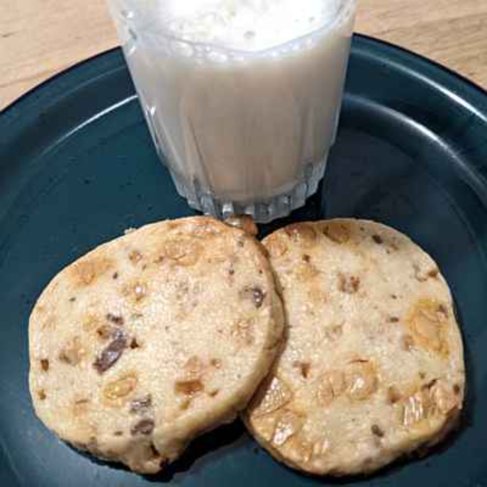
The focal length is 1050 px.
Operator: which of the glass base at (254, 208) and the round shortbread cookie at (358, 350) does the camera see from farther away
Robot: The glass base is the more distant one.
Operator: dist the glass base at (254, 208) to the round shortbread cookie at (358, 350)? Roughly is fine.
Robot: Approximately 7cm.
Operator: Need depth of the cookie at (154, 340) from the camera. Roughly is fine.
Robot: The depth is 26cm.
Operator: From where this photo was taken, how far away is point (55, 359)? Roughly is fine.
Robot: Around 27cm.
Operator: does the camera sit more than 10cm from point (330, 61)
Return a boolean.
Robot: True
